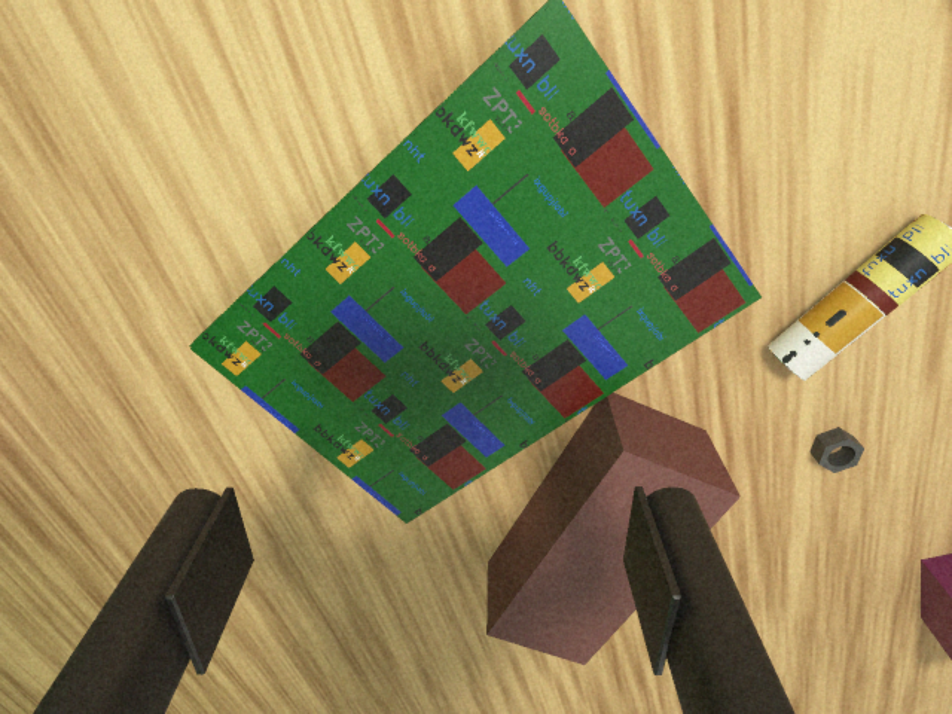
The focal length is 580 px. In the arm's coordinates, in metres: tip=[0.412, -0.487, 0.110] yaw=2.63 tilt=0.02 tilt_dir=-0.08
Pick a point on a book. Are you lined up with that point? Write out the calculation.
Book: at (482, 278)
Going straight down, the gripper lands at: (461, 305)
Gap right in the image ~ 0.008 m
Gap up in the image ~ 0.010 m
Image right, in the arm's axes = (cos(yaw), sin(yaw)) = (cos(2.63), sin(2.63)) = (-0.872, 0.490)
Image up, in the arm's axes = (-sin(yaw), cos(yaw)) = (-0.490, -0.872)
Move = gap right * image right + gap up * image up = 0.008 * (-0.872, 0.490) + 0.010 * (-0.490, -0.872) = (-0.012, -0.005) m
New position = tip + move = (0.412, -0.487) + (-0.012, -0.005) = (0.400, -0.492) m
Length of the move = sqrt((-0.012)**2 + (-0.005)**2) = 0.013 m
Lined up (within 0.02 m)? 0.013 < 0.02, so yes
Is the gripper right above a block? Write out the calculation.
Block: at (585, 522)
Going straight down, the gripper lands at: (461, 305)
Gap right in the image ~ 0.048 m
Gap up in the image ~ -0.077 m
Image right, in the arm's axes = (cos(yaw), sin(yaw)) = (cos(2.63), sin(2.63)) = (-0.872, 0.490)
Image up, in the arm's axes = (-sin(yaw), cos(yaw)) = (-0.490, -0.872)
Move = gap right * image right + gap up * image up = 0.048 * (-0.872, 0.490) + (-0.077) * (-0.490, -0.872) = (-0.004, 0.091) m
New position = tip + move = (0.412, -0.487) + (-0.004, 0.091) = (0.408, -0.396) m
Length of the move = sqrt((-0.004)**2 + 0.091**2) = 0.091 m
Lined up (within 0.02 m)? 0.091 >= 0.02, so no
